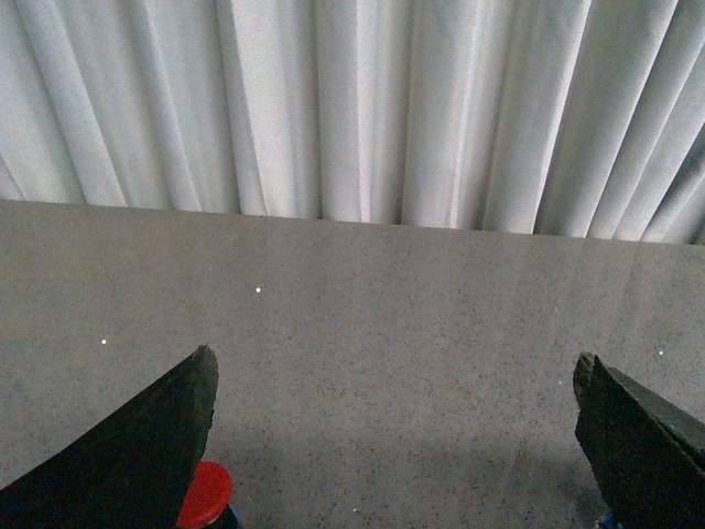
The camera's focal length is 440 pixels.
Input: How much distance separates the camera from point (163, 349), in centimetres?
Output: Approximately 46 centimetres
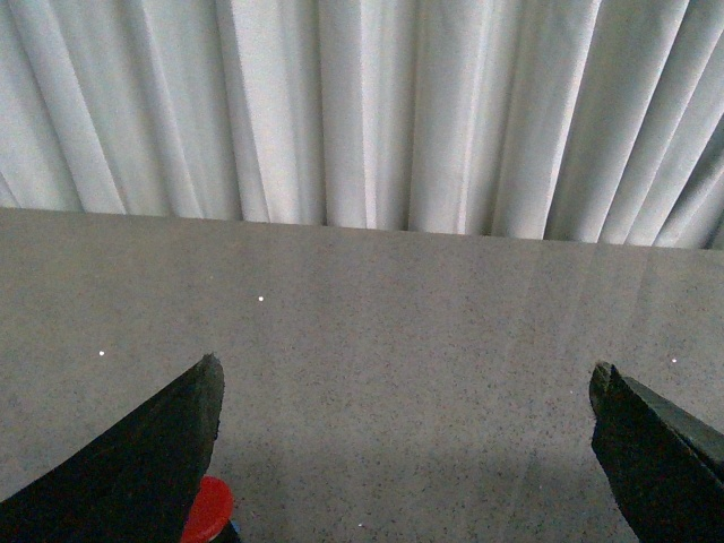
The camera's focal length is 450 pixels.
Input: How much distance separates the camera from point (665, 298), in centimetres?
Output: Approximately 57 centimetres
